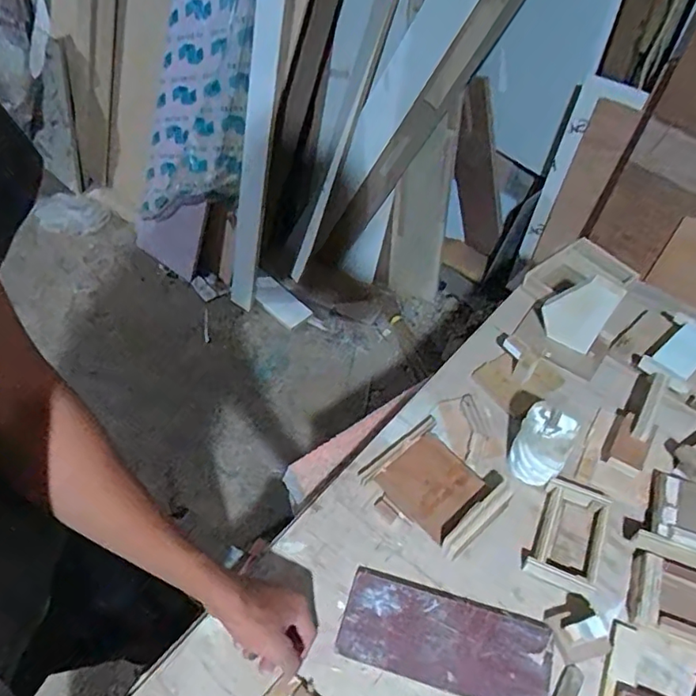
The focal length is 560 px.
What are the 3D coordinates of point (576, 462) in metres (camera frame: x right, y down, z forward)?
(0.299, 0.150, 0.721)

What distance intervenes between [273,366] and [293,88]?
100.8cm

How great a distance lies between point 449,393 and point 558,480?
19.4cm

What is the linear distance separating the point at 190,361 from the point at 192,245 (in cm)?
42.6

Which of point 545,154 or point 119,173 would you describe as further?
point 119,173

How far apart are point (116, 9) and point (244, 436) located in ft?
5.408

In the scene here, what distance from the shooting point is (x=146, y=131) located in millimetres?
2040

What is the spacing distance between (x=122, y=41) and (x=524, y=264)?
1656 millimetres

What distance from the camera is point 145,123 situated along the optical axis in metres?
2.039

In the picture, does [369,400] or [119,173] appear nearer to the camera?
[369,400]

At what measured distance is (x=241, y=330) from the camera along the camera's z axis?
1885 mm

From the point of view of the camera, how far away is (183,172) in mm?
1932

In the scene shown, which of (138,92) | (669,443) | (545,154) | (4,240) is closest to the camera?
(4,240)

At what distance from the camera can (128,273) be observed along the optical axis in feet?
6.941

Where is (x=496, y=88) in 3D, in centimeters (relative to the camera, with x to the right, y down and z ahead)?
(47.0, -81.8, 181.7)

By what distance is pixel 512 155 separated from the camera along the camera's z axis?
5.991ft

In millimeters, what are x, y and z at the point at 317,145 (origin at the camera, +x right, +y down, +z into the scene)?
(-109, -726, 2051)

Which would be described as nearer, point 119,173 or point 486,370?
point 486,370

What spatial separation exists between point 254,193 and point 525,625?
1.511 metres

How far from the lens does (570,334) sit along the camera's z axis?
2.701ft

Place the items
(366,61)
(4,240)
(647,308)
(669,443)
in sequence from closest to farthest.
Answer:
(4,240) < (669,443) < (647,308) < (366,61)

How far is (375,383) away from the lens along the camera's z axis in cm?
172.2

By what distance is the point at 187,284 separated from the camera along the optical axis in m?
2.005
